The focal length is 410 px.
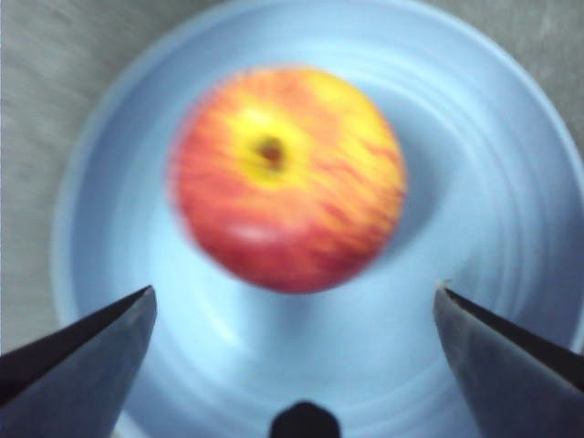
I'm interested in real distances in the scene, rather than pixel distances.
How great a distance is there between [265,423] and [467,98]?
0.156 metres

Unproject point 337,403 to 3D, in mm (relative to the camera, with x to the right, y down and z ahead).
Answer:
(15, 73, 161)

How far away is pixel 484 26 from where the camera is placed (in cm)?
18.2

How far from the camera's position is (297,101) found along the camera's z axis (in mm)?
110

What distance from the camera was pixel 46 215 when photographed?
19.5 centimetres

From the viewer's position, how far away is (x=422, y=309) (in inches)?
6.43

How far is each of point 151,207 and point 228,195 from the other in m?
0.094

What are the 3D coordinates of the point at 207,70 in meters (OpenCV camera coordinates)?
(-0.043, -0.069, 0.195)

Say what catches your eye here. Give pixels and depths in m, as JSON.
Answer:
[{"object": "light-blue plate", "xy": [484, 137], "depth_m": 0.171}, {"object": "deep-red apple", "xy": [287, 178], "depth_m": 0.106}]

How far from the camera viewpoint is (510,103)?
0.163m

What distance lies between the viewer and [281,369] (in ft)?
0.545

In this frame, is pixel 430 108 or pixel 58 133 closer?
pixel 430 108

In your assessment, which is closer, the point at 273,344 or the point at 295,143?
the point at 295,143

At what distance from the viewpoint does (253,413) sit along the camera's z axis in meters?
0.162

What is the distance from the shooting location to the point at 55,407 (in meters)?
0.082

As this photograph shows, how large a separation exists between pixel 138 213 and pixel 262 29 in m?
0.102

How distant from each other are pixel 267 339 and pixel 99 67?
0.156m

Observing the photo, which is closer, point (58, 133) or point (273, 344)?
point (273, 344)
